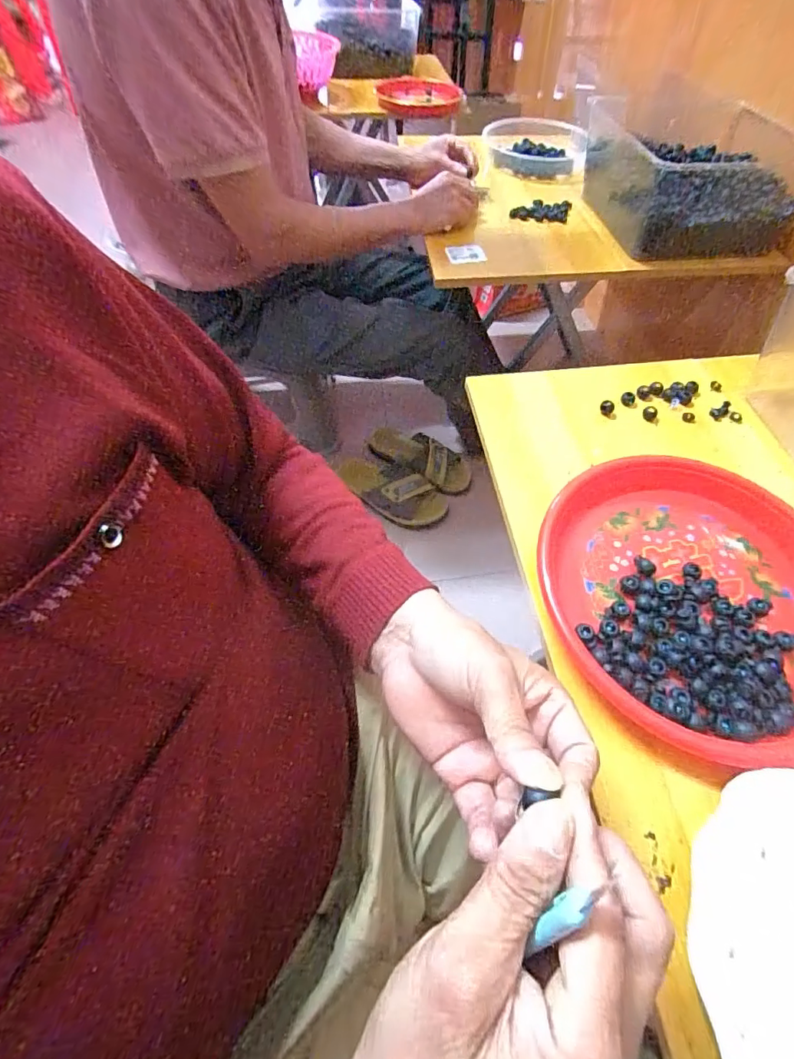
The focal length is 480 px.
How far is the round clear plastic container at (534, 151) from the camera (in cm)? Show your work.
Opposite edges: (482, 140), (585, 150)
Physical span ≈ 22.4 cm
Span in pixels = √((585 - 482)² + (150 - 140)²) = 103 px
Distance = focal length × physical span / span in pixels = 480 × 22.4 / 103 = 104.4 cm
